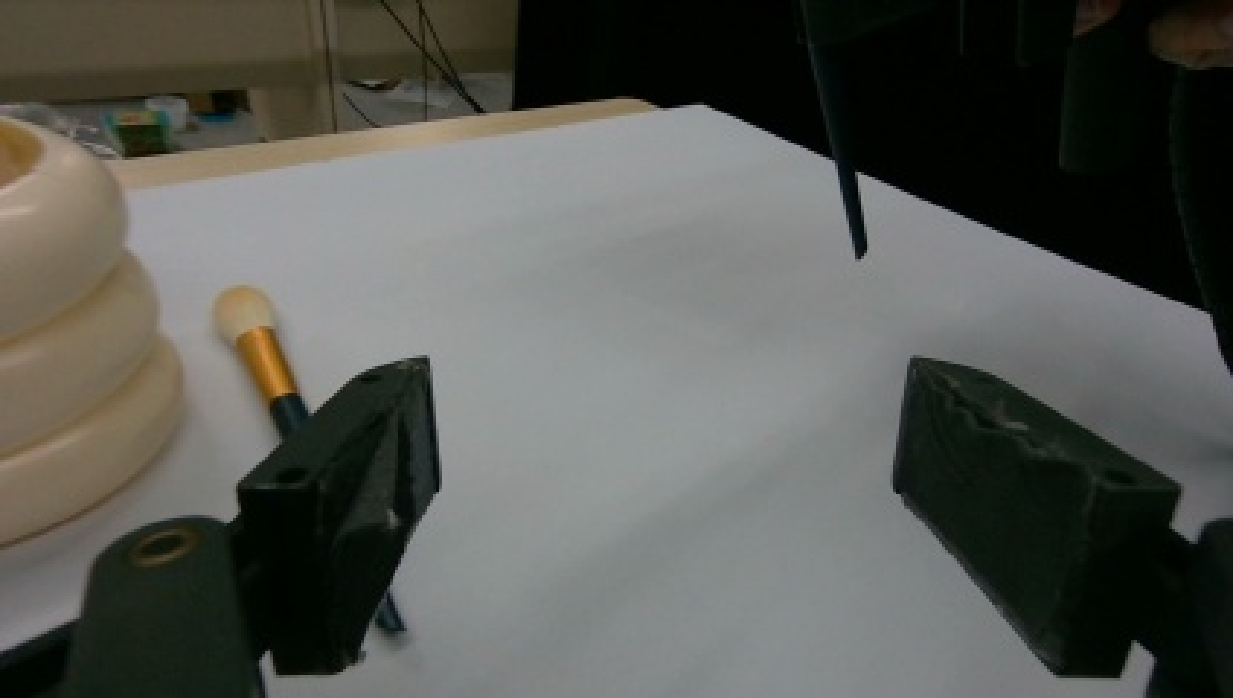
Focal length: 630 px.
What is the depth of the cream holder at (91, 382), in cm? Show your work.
Physical span ≈ 10.4 cm
Edges: (91, 155), (91, 504)
Span in the image = 504 − 155 = 349 px
Distance = focal length × physical span ÷ span in the image = 630 × 10.4 ÷ 349 = 18.8 cm
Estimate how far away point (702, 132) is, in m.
0.593
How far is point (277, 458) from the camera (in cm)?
6.9
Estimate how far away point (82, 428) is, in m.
0.183
